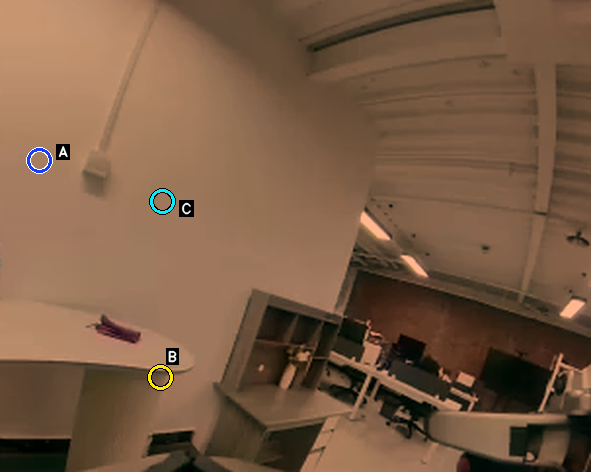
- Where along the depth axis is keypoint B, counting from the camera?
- Around 0.81 meters.
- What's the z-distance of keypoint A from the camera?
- Maybe 0.83 meters.
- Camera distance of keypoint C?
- Keypoint C sits about 1.25 meters away.
